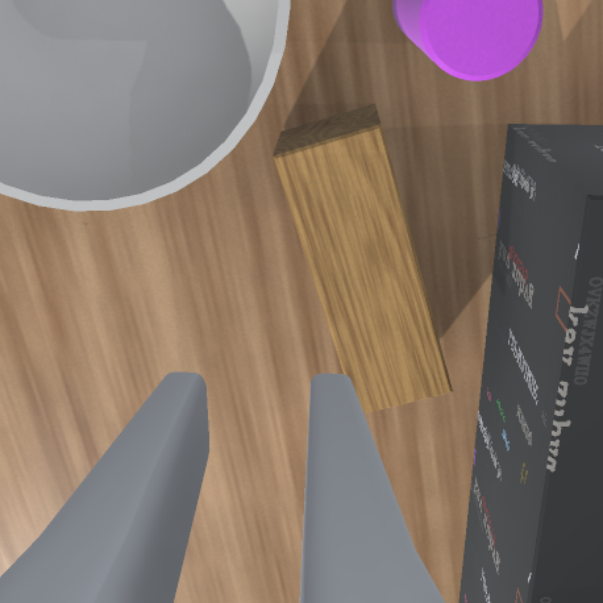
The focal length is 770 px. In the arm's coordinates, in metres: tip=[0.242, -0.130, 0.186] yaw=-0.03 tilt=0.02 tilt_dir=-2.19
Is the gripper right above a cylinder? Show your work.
Cylinder: at (470, 19)
Going straight down, the gripper lands at: (294, 213)
Gap right in the picture ≈ 0.036 m
Gap up in the picture ≈ 0.053 m
Picture right, in the arm's axes = (cos(yaw), sin(yaw)) = (cos(-0.03), sin(-0.03)) = (1.000, -0.030)
Picture up, in the arm's axes = (-sin(yaw), cos(yaw)) = (0.030, 1.000)
Move = gap right × picture right + gap up × picture up = 0.036 × (1.000, -0.030) + 0.053 × (0.030, 1.000) = (0.038, 0.052) m
Goal = tip + move = (0.242, -0.130) + (0.038, 0.052) = (0.280, -0.078) m
Distance to move = √(0.038² + 0.052²) = 0.064 m
Lined up (within 0.02 m)? 0.064 ≥ 0.02, so no
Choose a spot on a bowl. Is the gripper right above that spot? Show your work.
Bowl: at (86, 75)
Going straight down, the gripper lands at: (294, 213)
Gap right in the picture ≈ -0.063 m
Gap up in the picture ≈ 0.033 m
Picture right, in the arm's axes = (cos(yaw), sin(yaw)) = (cos(-0.03), sin(-0.03)) = (1.000, -0.030)
Picture up, in the arm's axes = (-sin(yaw), cos(yaw)) = (0.030, 1.000)
Move = gap right × picture right + gap up × picture up = -0.063 × (1.000, -0.030) + 0.033 × (0.030, 1.000) = (-0.062, 0.035) m
Goal = tip + move = (0.242, -0.130) + (-0.062, 0.035) = (0.180, -0.095) m
Distance to move = √((-0.062)² + 0.035²) = 0.071 m
Lined up (within 0.02 m)? 0.071 ≥ 0.02, so no
